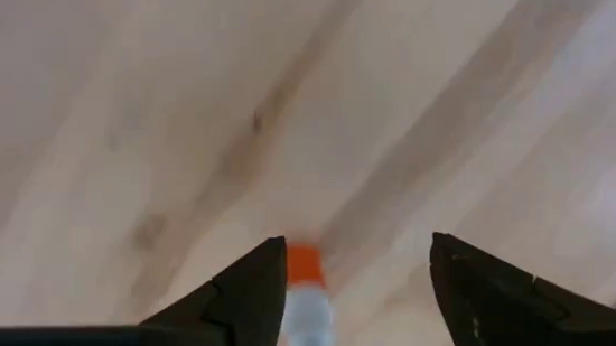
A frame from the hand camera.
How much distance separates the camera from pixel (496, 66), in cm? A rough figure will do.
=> 14 centimetres.
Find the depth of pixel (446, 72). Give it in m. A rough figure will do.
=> 0.14 metres.
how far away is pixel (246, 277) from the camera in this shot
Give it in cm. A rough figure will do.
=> 8 centimetres.
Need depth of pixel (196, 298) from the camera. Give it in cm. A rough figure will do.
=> 7 centimetres.
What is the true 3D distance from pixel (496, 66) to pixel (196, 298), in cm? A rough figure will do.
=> 14 centimetres.
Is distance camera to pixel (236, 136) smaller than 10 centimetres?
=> No.
